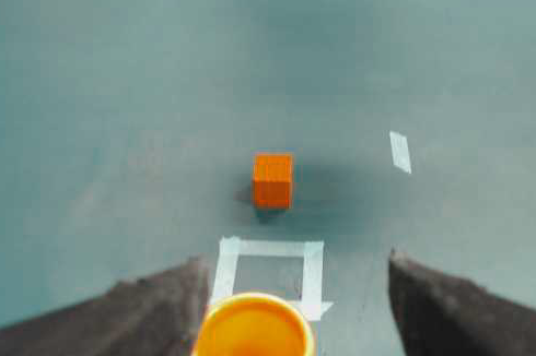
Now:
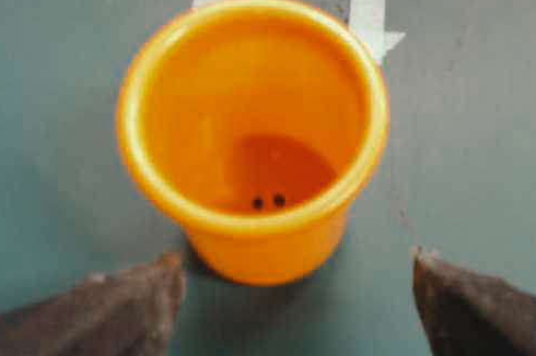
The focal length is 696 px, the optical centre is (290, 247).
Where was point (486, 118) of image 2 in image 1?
[380, 348]
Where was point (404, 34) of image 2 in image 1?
[333, 303]
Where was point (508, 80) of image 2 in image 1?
[392, 327]
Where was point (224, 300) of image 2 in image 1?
out of view
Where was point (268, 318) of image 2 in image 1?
out of view
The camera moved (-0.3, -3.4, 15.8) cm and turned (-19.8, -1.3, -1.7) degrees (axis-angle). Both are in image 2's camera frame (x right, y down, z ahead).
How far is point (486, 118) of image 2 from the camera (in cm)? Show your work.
Same point in image 1: (380, 348)
Lens distortion: small
Without the rotation = (380, 348) rotated by (19.8, 1.3, 1.7) degrees = (398, 108)
Parallax in x = 398 - 486 = -88 px
Pixels from centre = 398 - 290 = 108 px
Depth = (focal length * move right - pixels from centre * move ahead) / parallax = (696 * (-0.3) - 108 * 15.8) / (-88) = (-208.8 - 1706.4) / (-88) = -1915.2 / (-88) = 21.8 cm
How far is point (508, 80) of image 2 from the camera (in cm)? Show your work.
Same point in image 1: (392, 327)
Lens distortion: small
Without the rotation = (392, 327) rotated by (19.8, 1.3, 1.7) degrees = (412, 86)
Parallax in x = 412 - 508 = -96 px
Pixels from centre = 412 - 290 = 122 px
Depth = (focal length * move right - pixels from centre * move ahead) / parallax = (696 * (-0.3) - 122 * 15.8) / (-96) = (-208.8 - 1927.6) / (-96) = -2136.4 / (-96) = 22.3 cm
